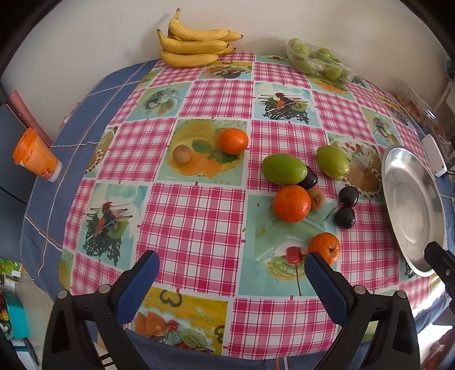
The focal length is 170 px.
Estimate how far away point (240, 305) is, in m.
0.16
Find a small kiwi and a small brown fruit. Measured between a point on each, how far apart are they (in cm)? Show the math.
Small kiwi: pixel (316, 195), depth ≈ 17.6 cm
Small brown fruit: pixel (182, 153), depth ≈ 20.8 cm
Gap in the image plane ≈ 16.4 cm
Depth gap = 20.8 − 17.6 = 3.2 cm
Straight-line distance = √(gap in the image plane² + depth gap²) = √(16.4² + 3.2²) = 16.7 cm
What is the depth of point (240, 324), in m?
0.15
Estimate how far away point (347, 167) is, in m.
0.18
